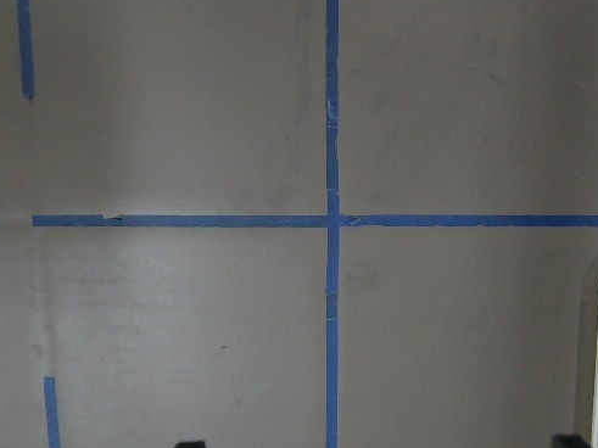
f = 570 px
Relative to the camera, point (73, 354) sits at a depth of 49.8 cm.
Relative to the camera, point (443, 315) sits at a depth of 47.3 cm.
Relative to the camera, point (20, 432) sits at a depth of 51.0 cm.
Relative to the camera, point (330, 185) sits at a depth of 46.6 cm.
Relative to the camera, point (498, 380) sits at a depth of 47.7 cm.
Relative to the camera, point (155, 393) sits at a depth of 49.8 cm.
